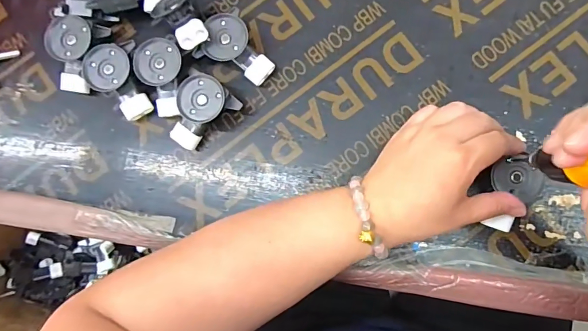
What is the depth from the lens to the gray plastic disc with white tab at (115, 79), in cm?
36.0
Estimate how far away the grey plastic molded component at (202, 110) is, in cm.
35.3
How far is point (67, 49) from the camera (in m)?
0.35
